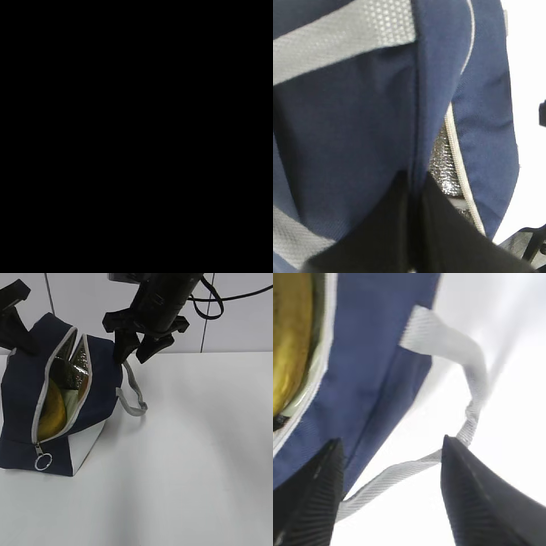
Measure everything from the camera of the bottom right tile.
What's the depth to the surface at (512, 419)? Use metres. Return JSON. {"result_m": 0.274}
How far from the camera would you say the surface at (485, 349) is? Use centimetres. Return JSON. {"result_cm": 27.5}
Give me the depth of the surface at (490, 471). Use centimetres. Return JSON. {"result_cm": 9.3}
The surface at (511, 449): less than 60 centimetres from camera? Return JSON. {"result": true}
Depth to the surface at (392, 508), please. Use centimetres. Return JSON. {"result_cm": 31.5}
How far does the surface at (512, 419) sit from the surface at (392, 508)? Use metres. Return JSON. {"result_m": 0.160}
